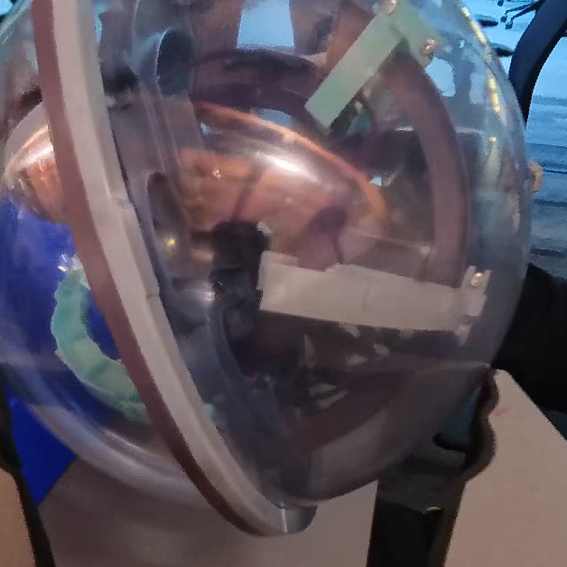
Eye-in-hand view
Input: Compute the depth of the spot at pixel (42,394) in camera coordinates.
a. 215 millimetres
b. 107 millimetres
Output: b
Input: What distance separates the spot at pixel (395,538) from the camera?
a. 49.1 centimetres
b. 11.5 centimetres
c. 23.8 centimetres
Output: a
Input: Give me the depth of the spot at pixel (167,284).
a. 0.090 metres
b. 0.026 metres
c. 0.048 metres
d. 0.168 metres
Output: a
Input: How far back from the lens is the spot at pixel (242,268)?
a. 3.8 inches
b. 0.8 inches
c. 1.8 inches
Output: a
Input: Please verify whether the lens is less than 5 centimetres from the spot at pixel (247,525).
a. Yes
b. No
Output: b
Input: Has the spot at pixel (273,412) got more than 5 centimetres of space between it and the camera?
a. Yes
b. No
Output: a
